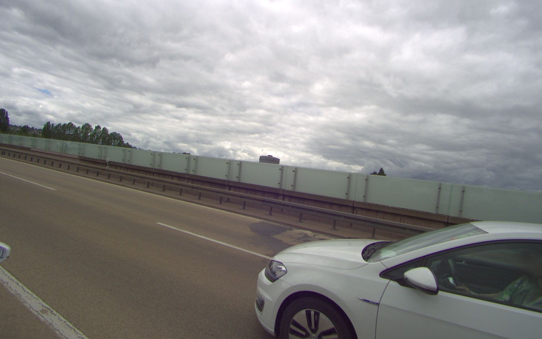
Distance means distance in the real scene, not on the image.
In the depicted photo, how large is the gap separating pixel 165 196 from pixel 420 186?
1070 cm

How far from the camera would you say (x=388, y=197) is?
9880mm

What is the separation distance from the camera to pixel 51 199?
8398 mm

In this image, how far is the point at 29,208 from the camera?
22.6 feet

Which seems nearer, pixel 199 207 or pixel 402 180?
pixel 402 180

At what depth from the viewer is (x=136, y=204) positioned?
32.3 feet

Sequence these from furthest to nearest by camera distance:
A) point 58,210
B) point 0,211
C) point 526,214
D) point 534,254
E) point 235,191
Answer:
point 235,191 > point 526,214 > point 58,210 > point 0,211 > point 534,254

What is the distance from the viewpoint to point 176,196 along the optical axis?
1313 cm

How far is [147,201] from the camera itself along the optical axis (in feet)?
35.5

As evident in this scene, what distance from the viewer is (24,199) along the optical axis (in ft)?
25.9

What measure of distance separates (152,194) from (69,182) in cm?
415

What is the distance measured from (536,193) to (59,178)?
19.6 meters

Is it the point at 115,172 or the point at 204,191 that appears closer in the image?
the point at 204,191

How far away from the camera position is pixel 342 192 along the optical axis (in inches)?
422

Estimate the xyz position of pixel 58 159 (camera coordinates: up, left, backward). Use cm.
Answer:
(124, 1547, -2020)

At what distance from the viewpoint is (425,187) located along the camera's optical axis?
9.28 metres

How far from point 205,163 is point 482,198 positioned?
38.0ft

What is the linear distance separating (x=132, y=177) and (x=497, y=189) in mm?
16146

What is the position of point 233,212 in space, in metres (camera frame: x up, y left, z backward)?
(-1.32, 1.54, -11.01)

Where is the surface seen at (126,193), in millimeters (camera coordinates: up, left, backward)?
(-698, 6468, -12365)

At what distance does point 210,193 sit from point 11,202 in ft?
21.6

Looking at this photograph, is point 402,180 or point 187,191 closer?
point 402,180

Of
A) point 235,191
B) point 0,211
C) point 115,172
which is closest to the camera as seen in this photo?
point 0,211
